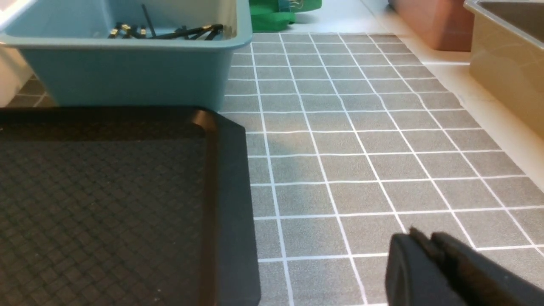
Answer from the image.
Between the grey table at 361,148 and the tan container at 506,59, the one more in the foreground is the grey table.
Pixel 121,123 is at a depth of 15.3 in.
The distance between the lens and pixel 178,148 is 14.3 in.
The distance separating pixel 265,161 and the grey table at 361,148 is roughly 4.0 in.
